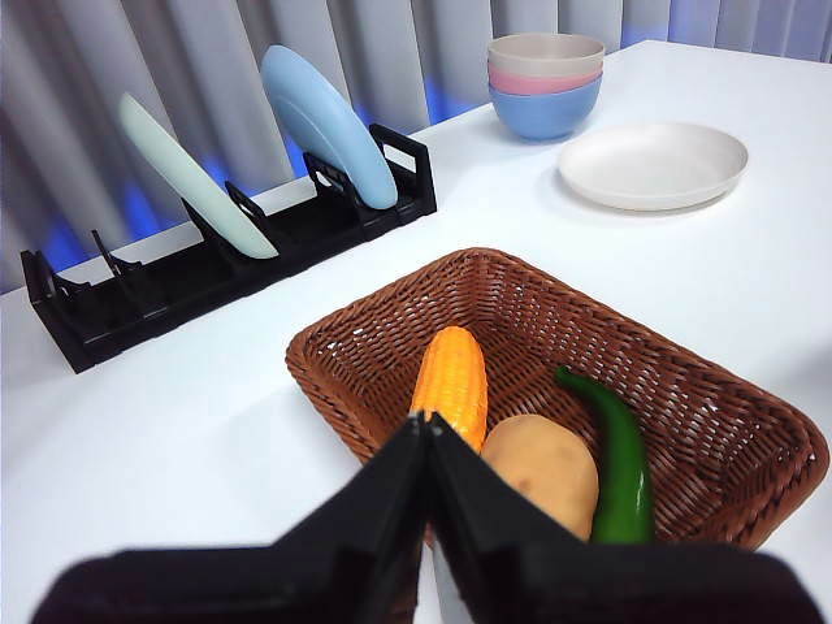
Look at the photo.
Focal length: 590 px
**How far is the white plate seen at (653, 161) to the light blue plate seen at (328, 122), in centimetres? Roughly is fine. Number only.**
39

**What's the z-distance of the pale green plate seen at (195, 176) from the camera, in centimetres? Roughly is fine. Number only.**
50

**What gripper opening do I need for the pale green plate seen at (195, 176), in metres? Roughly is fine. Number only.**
0.03

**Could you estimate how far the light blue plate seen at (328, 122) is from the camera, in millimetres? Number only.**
556

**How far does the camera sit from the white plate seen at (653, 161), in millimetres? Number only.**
704

